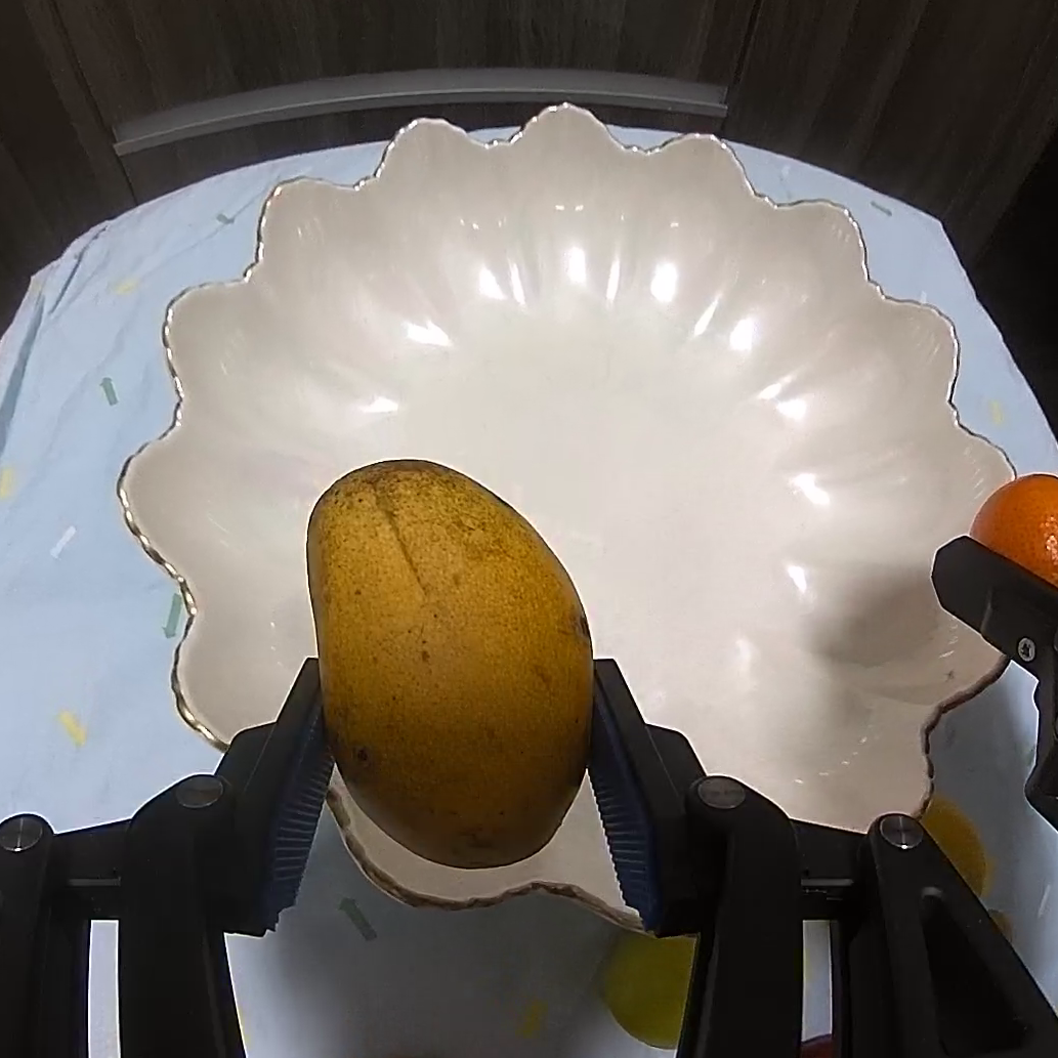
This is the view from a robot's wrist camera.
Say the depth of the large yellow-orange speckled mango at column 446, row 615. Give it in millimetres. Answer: 95 millimetres
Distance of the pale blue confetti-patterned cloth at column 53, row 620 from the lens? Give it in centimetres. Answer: 20.1 centimetres
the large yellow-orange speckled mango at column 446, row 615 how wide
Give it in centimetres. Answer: 4.5 centimetres
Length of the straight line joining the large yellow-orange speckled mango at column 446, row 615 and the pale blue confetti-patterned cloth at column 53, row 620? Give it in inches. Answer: 7.3 inches
